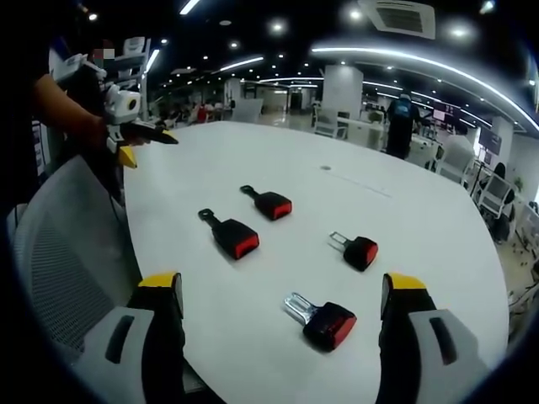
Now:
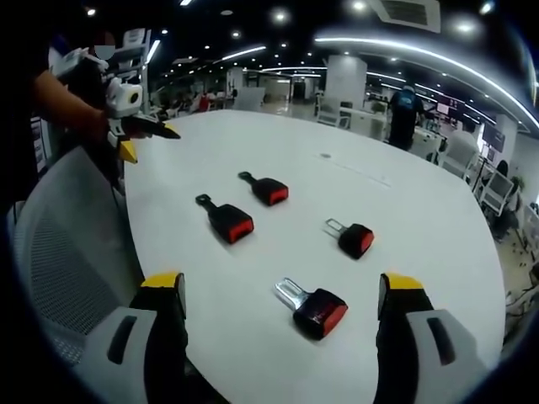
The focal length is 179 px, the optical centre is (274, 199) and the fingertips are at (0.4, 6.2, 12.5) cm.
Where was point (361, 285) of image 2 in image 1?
[367, 296]
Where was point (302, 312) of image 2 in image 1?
[312, 326]
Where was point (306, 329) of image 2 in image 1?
[317, 342]
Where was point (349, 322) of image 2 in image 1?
[358, 333]
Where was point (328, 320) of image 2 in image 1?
[339, 332]
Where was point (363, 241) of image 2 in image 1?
[368, 253]
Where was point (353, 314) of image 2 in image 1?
[360, 325]
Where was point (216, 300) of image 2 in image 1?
[223, 315]
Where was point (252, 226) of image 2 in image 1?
[257, 242]
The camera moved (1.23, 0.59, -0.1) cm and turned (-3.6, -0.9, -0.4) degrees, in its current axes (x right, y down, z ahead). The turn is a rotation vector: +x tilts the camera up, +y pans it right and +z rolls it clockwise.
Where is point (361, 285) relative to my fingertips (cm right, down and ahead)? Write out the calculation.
Match in image 1: (367, 296)
Lens distortion: too large to triangulate
Estimated depth ~ 21.0 cm
Right of the camera ~ 12.4 cm
Down from the camera ~ 12.2 cm
Offset = (right, down, depth) - fingertips = (12.4, 12.2, 21.0) - (0.4, 6.2, 12.5) = (12.0, 6.0, 8.5) cm
Between the fingers? no
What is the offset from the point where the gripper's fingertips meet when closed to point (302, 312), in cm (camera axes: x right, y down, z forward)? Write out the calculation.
Match in image 1: (312, 326)
Lens distortion: too large to triangulate
Estimated depth ~ 16.0 cm
Right of the camera ~ 2.9 cm
Down from the camera ~ 12.0 cm
Offset = (right, down, depth) - fingertips = (2.9, 12.0, 16.0) - (0.4, 6.2, 12.5) = (2.5, 5.8, 3.5) cm
Between the fingers? no
